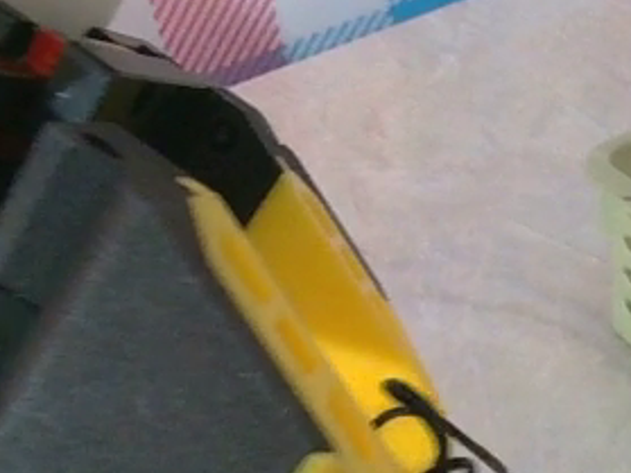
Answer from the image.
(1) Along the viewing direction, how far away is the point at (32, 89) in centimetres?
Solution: 12.3
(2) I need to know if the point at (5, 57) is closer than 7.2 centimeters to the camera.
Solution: No
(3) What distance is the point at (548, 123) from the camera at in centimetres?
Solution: 51.9
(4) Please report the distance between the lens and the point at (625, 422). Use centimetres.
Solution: 34.2
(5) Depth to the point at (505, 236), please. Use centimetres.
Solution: 44.5
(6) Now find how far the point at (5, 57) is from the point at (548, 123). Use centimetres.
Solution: 43.4
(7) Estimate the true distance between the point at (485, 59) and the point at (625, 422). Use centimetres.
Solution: 30.5
